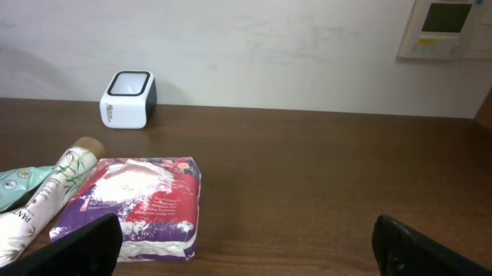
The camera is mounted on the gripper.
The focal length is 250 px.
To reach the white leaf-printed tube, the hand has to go left.
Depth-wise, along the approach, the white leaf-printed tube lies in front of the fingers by 12.4cm.
